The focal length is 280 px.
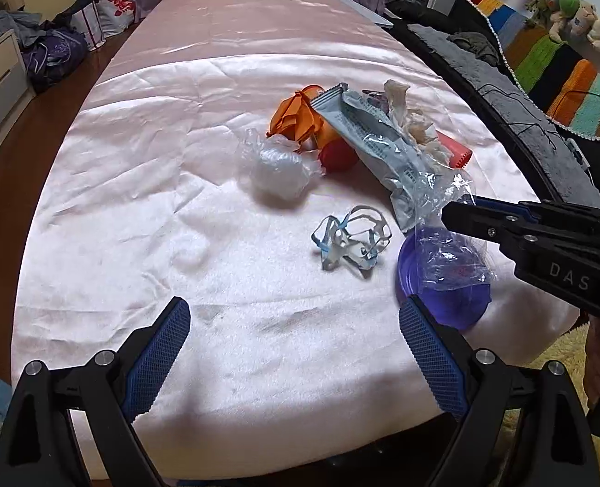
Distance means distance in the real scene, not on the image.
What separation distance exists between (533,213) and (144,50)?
516 mm

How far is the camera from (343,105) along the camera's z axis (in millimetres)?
191

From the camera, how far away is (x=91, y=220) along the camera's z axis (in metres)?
0.174

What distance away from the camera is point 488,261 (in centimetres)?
19.6

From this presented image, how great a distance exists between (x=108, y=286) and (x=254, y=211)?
0.377 feet

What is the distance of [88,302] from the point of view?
146 mm

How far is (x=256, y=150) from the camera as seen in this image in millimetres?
185

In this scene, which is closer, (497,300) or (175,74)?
(497,300)

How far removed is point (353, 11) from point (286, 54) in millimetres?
397

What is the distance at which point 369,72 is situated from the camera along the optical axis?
1.056ft

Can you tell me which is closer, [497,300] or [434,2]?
[497,300]

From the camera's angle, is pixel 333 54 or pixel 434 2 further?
pixel 434 2

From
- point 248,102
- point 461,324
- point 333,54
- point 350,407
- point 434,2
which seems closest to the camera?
point 350,407

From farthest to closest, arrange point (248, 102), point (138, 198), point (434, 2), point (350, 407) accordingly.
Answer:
point (434, 2) → point (248, 102) → point (138, 198) → point (350, 407)

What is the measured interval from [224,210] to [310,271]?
0.073 m

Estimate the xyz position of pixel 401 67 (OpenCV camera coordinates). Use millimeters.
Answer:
(156, -262, 349)

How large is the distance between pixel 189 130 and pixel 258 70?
134 millimetres

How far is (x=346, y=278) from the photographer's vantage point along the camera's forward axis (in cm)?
17.9

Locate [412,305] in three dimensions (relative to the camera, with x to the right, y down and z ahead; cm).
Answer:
(4.4, 2.5, 10.5)

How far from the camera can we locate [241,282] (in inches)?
6.66

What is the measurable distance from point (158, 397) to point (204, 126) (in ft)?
0.727

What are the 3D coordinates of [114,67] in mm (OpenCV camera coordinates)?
(-276, -254, 291)

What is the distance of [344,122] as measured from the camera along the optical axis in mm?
189
